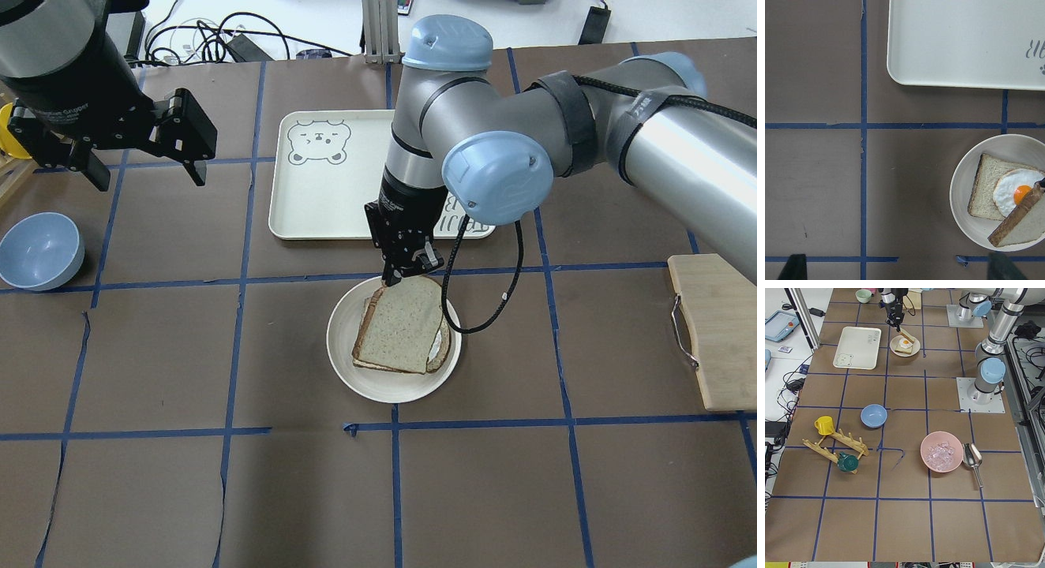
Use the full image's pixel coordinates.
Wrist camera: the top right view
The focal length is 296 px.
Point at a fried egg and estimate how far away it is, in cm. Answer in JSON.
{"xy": [1015, 191], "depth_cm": 49.3}
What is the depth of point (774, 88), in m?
0.508
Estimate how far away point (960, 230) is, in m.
0.530
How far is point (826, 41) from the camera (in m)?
0.499
